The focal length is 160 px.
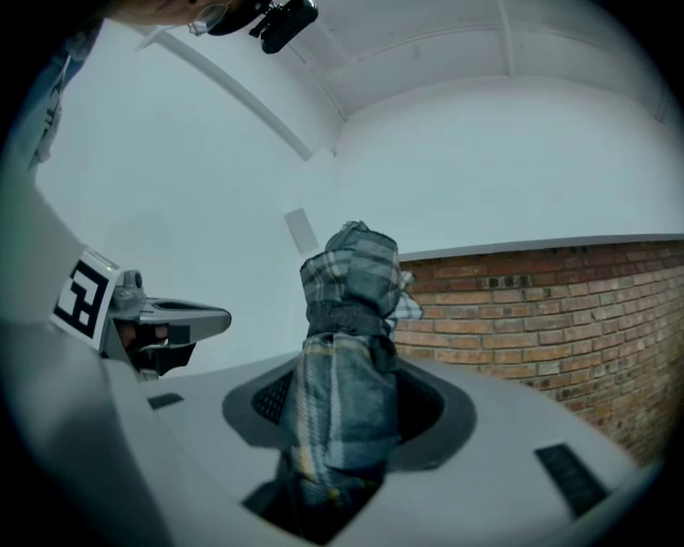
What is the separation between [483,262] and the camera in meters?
0.57

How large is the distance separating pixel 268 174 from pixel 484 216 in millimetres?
1009

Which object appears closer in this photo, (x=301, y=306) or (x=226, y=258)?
(x=226, y=258)

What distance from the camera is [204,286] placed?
46.4cm

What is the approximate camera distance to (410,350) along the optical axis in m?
0.62

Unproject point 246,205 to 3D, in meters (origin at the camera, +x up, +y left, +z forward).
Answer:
(0.305, 0.457, 0.620)

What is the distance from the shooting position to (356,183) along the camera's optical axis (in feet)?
2.89

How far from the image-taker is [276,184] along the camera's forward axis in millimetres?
759

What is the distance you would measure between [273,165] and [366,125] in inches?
37.22

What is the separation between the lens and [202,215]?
18.21 inches

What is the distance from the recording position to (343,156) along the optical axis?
1058 mm

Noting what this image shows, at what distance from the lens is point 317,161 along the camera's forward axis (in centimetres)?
85.2

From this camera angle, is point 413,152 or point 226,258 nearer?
point 226,258

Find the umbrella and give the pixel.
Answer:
[347, 319]

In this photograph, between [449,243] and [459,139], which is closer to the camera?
[449,243]

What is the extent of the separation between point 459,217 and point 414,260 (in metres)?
0.25

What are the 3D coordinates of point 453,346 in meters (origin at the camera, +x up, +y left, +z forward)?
(-0.289, -0.416, 0.537)

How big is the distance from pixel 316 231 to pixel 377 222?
30.3 cm
